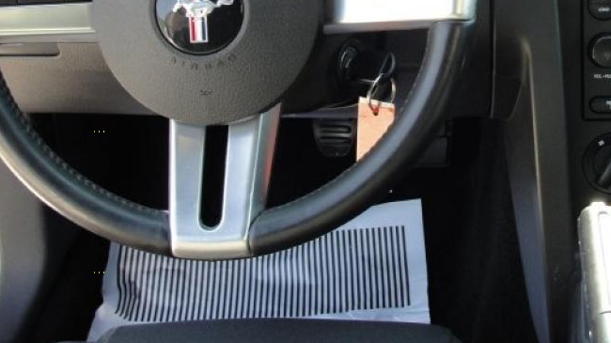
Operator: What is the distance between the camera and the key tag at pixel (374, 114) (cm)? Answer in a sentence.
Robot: From the lens, the key tag at pixel (374, 114) is about 103.1 centimeters away.
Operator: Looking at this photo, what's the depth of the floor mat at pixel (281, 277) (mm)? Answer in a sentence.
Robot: The camera sees the floor mat at pixel (281, 277) at a depth of 1413 millimeters.
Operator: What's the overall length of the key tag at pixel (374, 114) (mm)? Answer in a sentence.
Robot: End to end, the key tag at pixel (374, 114) spans about 70 millimeters.
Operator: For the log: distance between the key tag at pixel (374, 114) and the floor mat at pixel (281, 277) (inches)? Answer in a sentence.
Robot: The key tag at pixel (374, 114) and the floor mat at pixel (281, 277) sit about 17.5 inches from each other.
